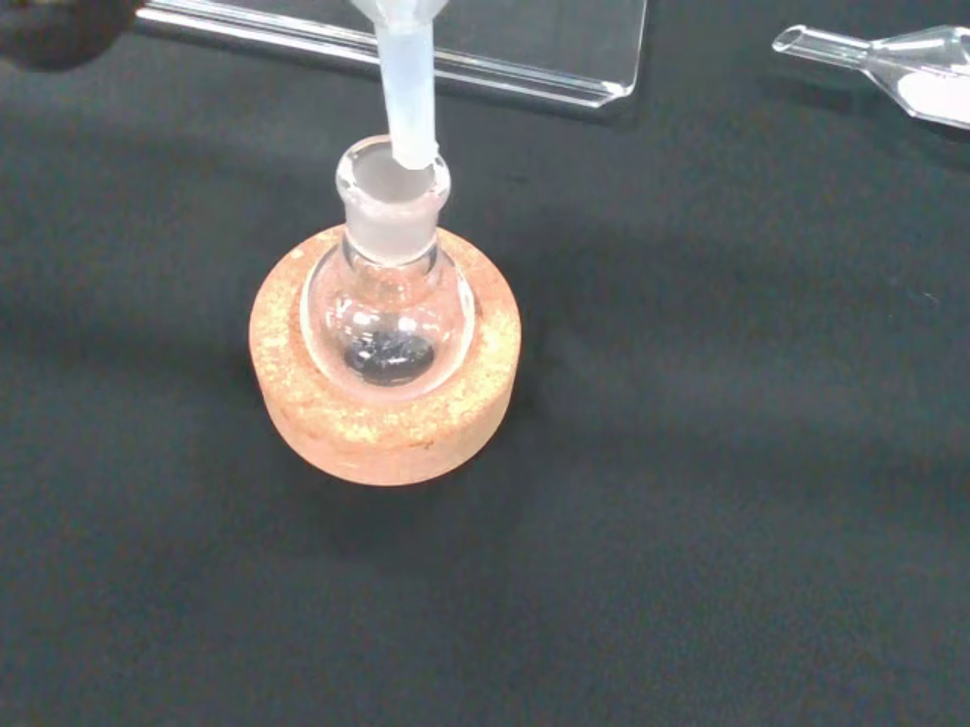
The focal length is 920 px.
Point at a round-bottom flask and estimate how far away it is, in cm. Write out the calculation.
Location: (388, 303)
Edges: (324, 254), (472, 295)
Apparent span = sqrt((472 - 324)^2 + (295 - 254)^2) = 154 px
Physical span: about 4.2 cm
Distance from the camera = focal length * physical span / apparent span = 920 * 4.2 / 154 = 25.1 cm
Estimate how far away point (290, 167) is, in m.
0.32
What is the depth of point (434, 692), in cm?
24.3
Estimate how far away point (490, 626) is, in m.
0.25
